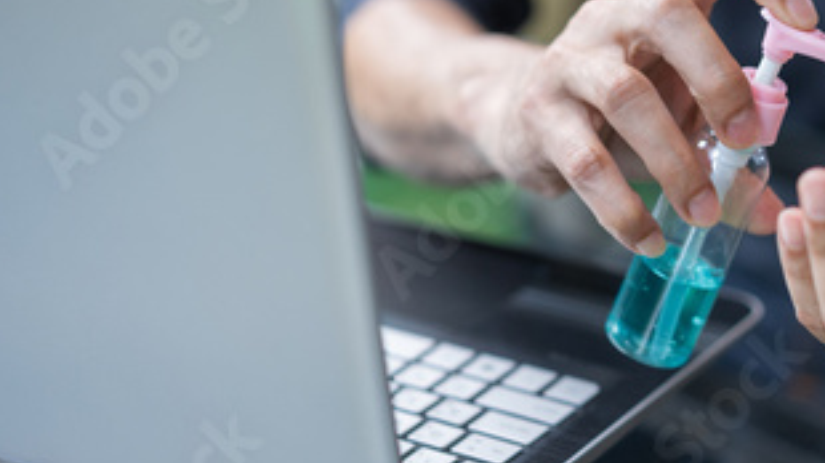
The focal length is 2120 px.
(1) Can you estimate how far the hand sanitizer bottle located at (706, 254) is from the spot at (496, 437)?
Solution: 10.3 centimeters
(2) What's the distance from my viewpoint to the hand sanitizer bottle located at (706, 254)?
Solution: 76.5 centimeters
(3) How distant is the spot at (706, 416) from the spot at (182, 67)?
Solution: 28.8 centimeters
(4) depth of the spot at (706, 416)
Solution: 79.5 centimeters
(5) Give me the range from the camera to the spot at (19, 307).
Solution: 65.3 centimeters
